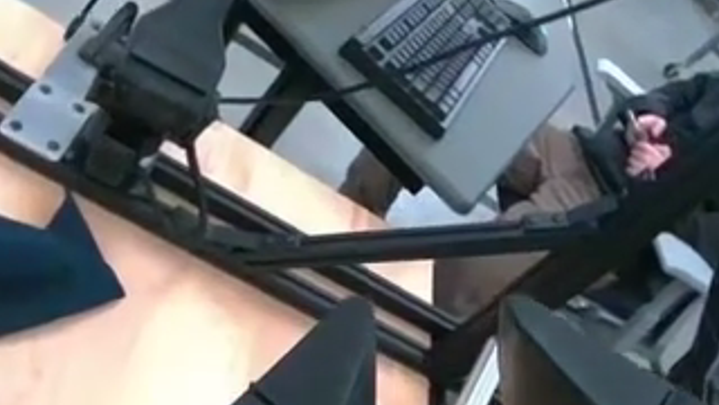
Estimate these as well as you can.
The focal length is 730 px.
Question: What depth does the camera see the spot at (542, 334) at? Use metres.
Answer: Approx. 0.090 m

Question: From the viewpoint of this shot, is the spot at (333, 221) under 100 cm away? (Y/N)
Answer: Y

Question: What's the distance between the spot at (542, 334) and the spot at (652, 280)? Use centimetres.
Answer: Approx. 162.9 cm

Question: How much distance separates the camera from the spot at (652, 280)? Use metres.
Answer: Approx. 1.587 m

